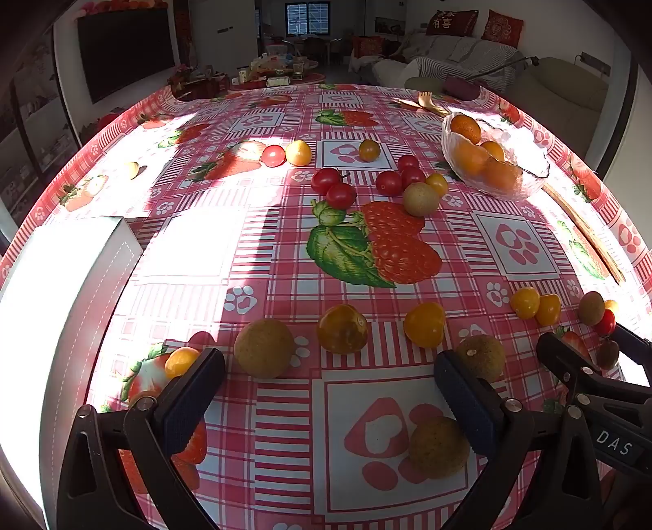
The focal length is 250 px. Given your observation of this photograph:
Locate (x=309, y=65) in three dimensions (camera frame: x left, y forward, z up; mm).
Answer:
(157, 1522, 1754)

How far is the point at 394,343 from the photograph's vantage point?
0.117 metres

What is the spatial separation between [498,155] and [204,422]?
0.332 meters

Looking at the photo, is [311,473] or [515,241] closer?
[311,473]

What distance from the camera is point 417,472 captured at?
3.14 inches

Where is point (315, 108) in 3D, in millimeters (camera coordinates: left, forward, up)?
(20, 328, 266)

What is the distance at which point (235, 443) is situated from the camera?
0.288 ft

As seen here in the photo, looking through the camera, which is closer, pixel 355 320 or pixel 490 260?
pixel 355 320

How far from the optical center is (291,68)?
53.03 inches

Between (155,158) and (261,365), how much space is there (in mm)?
329

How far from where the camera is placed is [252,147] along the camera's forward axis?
0.786ft

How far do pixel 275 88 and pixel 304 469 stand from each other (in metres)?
0.628

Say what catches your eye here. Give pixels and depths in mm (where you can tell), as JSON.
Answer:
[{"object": "dark yellow tomato", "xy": [342, 328], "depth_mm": 102}, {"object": "glass bowl", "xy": [526, 163]}, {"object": "brown fruit", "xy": [263, 346], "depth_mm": 95}, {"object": "white box", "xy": [61, 294]}]

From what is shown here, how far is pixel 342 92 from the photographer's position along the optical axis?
1.317 ft

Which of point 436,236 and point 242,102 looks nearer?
point 436,236

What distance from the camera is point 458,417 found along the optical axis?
7.8cm

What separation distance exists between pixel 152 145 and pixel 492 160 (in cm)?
44.9

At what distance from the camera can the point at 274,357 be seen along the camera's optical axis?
96 mm
